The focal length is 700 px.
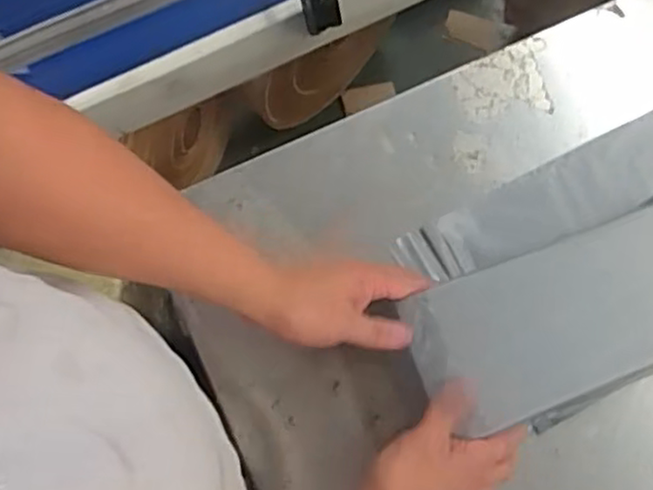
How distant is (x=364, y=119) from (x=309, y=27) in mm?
314

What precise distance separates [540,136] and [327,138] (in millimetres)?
225

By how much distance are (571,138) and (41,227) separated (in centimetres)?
52.2

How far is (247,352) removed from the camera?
671mm

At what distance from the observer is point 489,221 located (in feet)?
2.280

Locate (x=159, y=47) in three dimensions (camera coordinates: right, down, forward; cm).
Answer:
(-22.4, -26.9, 97.2)

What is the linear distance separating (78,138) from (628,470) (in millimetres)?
542

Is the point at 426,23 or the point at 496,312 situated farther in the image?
the point at 426,23

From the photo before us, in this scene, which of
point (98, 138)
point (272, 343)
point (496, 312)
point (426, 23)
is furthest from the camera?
point (426, 23)

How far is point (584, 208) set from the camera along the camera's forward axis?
2.288 feet

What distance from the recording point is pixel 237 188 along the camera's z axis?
719mm

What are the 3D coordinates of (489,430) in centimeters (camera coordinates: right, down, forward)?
(13.4, 15.1, 55.9)

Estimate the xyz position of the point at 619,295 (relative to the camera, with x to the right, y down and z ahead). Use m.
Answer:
(0.258, 0.044, 0.595)

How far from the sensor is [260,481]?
635 millimetres

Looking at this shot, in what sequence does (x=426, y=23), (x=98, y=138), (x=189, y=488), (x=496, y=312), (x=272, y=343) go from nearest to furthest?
(x=189, y=488) < (x=98, y=138) < (x=496, y=312) < (x=272, y=343) < (x=426, y=23)

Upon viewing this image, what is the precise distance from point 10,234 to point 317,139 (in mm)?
352

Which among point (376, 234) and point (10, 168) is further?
point (376, 234)

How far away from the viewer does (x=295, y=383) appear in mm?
662

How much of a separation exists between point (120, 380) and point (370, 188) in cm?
39.9

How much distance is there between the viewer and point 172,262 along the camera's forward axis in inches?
19.70

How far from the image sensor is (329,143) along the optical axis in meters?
0.725

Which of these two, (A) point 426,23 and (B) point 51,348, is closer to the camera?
(B) point 51,348
